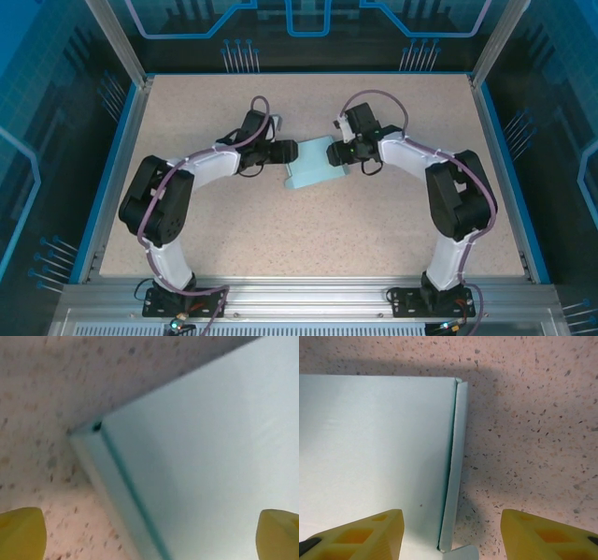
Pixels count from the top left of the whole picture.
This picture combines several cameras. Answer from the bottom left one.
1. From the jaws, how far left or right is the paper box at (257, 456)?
Right by 0.041 meters.
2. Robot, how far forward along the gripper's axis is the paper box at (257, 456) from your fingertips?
About 0.039 meters.
